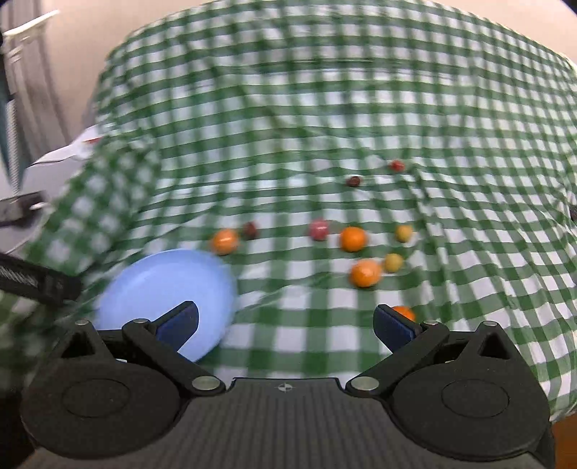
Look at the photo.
Tell me the distance from the camera to point column 171, row 34.
=> 478 millimeters.
Point column 125, row 248 is less than 320 millimeters from camera, true? Reply YES or NO.
=> NO.
Need depth of point column 383, row 366 from the camera.
=> 65 millimeters.
